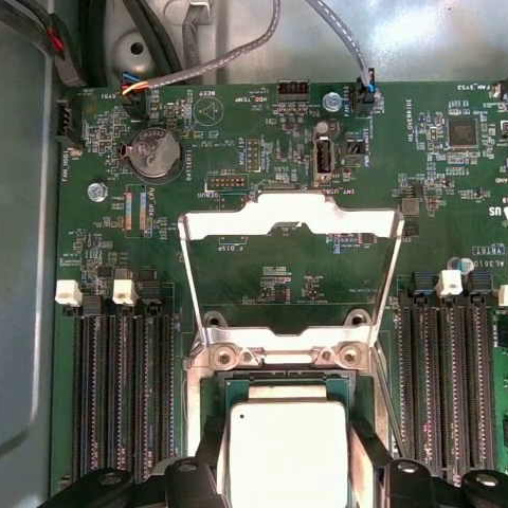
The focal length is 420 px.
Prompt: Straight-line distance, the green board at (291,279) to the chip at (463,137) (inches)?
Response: 3.5 inches

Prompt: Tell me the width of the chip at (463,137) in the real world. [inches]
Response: 0.4 inches

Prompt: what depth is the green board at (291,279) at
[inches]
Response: 6.4 inches

